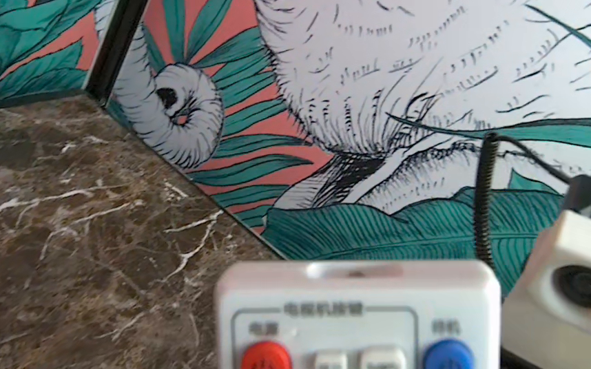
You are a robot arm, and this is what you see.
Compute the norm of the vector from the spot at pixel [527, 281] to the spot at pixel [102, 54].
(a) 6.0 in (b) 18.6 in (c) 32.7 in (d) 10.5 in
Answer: c
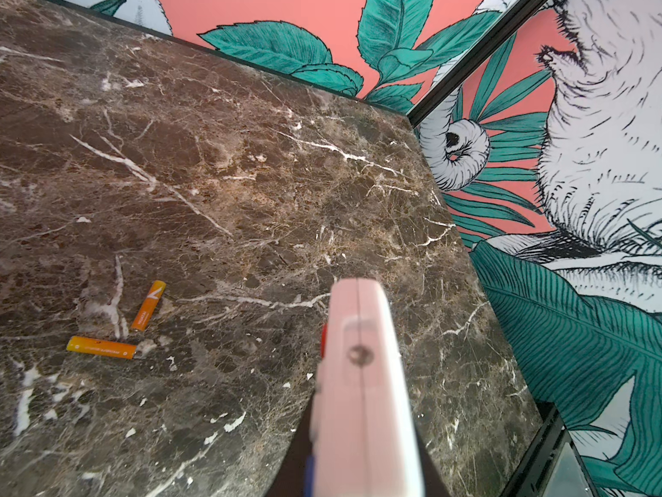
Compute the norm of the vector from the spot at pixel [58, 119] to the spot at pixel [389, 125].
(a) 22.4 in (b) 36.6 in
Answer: a
